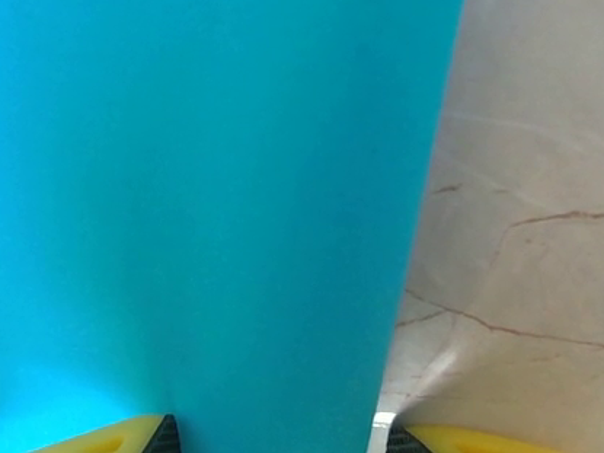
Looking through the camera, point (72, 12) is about 65 mm away.
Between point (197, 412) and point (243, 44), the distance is 60 mm.
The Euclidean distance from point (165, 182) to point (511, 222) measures 42 mm.
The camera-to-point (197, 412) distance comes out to 93 mm.
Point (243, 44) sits 61 mm from the camera.
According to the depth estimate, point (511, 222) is 66 mm from the camera.
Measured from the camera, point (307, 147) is 65 mm away.
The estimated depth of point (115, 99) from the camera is 69 mm.
